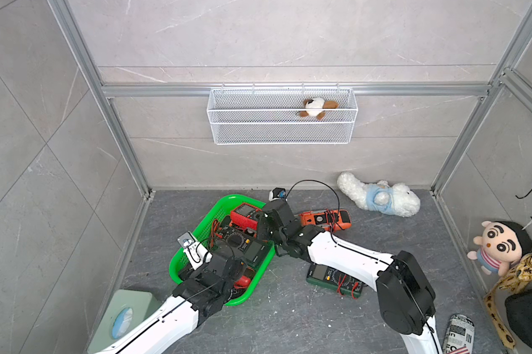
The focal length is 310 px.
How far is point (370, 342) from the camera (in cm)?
85.4
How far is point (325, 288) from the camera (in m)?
0.957
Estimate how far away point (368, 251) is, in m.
0.603
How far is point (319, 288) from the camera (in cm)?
95.7
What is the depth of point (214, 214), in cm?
104.0
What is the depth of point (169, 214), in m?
1.152
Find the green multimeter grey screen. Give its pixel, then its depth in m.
(246, 247), 0.957 m
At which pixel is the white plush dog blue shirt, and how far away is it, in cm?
(368, 196), 109.7 cm
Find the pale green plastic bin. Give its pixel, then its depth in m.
(127, 308), 0.839 m
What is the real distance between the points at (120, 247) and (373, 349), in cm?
89.8
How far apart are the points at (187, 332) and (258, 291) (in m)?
0.411
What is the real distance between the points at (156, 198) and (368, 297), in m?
0.859
